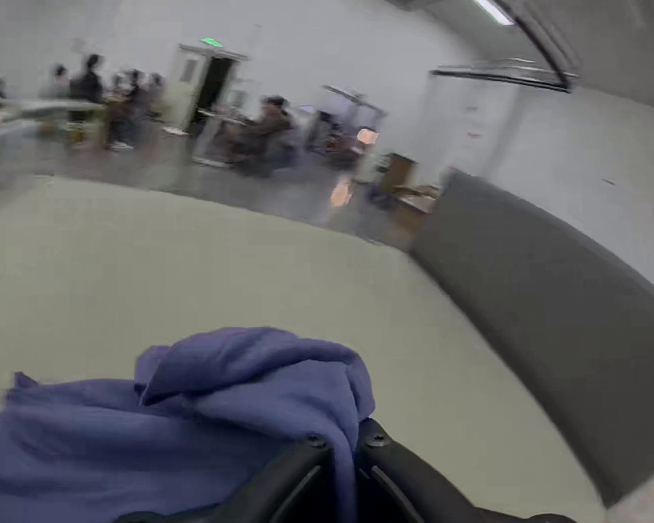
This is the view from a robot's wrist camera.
Of the point at x=458, y=137 and the point at x=493, y=143, the one sitting further away is the point at x=458, y=137.
When the point at x=214, y=162 and the point at x=502, y=487 are compared by distance to the camera, the closer is the point at x=502, y=487.
Along the camera's viewing axis, the point at x=460, y=404 is 56 centimeters out.
The depth of the point at x=391, y=255 is 136 centimeters.
The camera sees the point at x=552, y=287 at a depth of 70 centimeters.
Between the point at x=502, y=487 and the point at x=214, y=162, the distance is 460 centimeters.
A string stretched from the point at x=552, y=287 to the point at x=458, y=137 would measure 806 centimeters.
